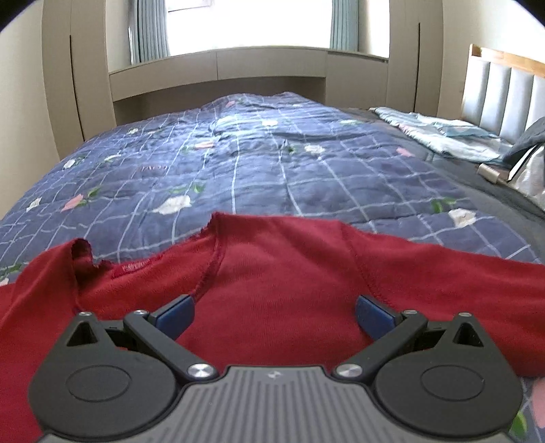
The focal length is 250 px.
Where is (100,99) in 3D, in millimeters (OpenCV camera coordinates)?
(-1098, -854, 1125)

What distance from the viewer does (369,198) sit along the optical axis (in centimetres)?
27.7

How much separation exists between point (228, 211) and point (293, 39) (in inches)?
80.26

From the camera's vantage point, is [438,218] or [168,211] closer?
[438,218]

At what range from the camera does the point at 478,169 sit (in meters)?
0.478

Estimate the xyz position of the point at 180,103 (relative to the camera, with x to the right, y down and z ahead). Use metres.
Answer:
(-0.636, -0.887, 1.439)

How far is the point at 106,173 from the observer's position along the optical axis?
16.53 inches

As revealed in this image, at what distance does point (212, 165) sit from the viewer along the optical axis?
390 mm

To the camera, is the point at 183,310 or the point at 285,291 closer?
the point at 183,310

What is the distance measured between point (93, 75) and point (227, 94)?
920 mm

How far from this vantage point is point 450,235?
0.218 metres

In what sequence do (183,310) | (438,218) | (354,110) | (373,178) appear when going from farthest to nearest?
(354,110) → (373,178) → (438,218) → (183,310)

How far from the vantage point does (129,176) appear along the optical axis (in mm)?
395

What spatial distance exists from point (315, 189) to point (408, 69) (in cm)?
179.6

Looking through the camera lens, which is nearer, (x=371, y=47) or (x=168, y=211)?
(x=168, y=211)

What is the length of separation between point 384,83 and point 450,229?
168.0 cm

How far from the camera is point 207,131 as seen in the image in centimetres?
60.3

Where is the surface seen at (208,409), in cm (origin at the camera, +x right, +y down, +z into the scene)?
(-1.5, 3.9, 4.5)

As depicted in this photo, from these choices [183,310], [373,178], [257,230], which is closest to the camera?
[183,310]

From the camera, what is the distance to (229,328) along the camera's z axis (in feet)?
0.482

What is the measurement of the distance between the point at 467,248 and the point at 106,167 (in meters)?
0.639

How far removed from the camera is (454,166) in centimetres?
49.0

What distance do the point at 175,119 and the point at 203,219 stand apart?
0.773 metres
